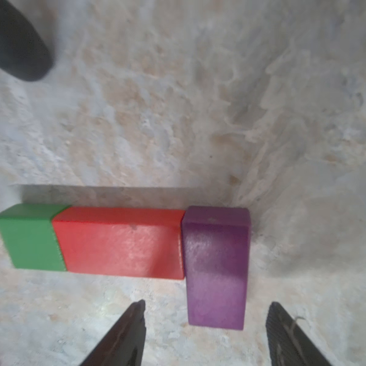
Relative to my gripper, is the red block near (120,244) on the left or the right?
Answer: left
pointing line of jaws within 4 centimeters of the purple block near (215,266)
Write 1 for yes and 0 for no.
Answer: 1
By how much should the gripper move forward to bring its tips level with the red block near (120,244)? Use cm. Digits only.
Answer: 1.4
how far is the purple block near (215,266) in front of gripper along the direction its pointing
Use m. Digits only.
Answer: 0.007
